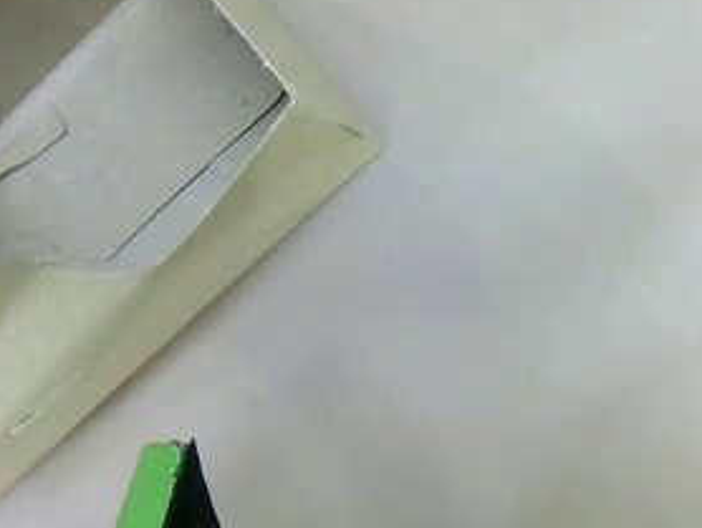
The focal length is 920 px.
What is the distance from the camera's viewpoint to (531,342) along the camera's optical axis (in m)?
0.234

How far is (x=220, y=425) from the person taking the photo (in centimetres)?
25.1

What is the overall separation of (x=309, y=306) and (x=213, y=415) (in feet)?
0.136

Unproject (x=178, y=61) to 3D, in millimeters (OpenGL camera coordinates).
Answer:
(-50, 57, -256)

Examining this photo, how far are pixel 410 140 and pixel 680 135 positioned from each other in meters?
0.072

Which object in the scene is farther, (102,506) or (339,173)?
(102,506)

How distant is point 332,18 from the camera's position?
24.7 centimetres

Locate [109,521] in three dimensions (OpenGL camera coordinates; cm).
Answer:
(-7.2, -7.6, -25.9)

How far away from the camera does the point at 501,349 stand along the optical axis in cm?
23.6

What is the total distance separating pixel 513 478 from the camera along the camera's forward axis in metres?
0.234

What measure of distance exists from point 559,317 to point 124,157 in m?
0.130

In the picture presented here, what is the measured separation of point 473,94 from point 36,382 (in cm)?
13.2

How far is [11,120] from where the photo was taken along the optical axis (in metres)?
0.267

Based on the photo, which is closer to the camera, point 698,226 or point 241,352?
point 698,226

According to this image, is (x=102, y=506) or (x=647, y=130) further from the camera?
(x=102, y=506)

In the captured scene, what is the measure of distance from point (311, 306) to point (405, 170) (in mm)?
44

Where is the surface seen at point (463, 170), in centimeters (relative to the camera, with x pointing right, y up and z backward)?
(2.9, 2.5, -23.9)

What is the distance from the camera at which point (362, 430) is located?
0.243m

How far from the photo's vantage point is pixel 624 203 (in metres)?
0.230

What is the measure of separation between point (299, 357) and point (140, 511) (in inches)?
5.20

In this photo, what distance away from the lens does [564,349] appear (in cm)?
23.2
